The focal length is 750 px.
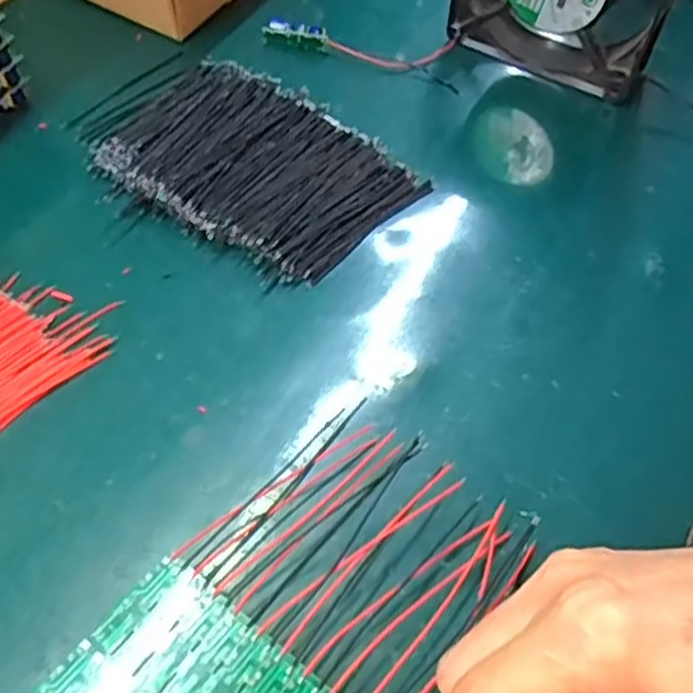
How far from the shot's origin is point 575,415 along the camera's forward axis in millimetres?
330

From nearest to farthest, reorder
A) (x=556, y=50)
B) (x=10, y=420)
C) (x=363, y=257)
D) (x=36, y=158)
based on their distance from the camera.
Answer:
(x=10, y=420) → (x=363, y=257) → (x=36, y=158) → (x=556, y=50)

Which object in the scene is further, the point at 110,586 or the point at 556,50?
the point at 556,50

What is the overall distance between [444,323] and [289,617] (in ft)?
0.51

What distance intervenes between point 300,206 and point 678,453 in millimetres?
212

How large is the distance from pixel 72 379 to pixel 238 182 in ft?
0.43

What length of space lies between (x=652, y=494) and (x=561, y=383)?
60 millimetres

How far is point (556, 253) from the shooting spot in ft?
1.27

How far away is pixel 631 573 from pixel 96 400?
0.743 feet

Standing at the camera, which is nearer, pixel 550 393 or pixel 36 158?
pixel 550 393

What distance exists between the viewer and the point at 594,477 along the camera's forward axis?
314mm

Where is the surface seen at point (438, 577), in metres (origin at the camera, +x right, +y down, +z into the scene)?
(0.035, 0.089, 0.290)

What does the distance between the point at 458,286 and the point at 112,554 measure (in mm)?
199

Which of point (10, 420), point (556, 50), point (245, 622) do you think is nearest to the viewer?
point (245, 622)

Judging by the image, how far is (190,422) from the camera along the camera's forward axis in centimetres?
32.5

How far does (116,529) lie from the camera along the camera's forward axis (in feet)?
0.98

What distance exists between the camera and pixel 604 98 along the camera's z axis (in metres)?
0.45

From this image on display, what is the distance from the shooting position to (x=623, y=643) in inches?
7.86

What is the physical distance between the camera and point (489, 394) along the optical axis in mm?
336

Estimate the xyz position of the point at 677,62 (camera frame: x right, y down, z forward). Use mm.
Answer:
(209, -179, 475)

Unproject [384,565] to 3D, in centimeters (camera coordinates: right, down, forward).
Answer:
(1.5, 8.5, 29.4)

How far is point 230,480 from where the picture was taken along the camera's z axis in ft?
1.02

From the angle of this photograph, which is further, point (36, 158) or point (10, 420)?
point (36, 158)
